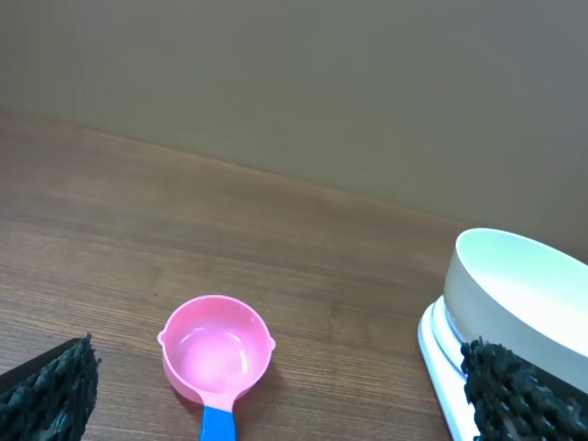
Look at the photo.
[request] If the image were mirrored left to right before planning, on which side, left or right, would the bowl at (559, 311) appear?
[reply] left
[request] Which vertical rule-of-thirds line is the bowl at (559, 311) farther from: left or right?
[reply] left
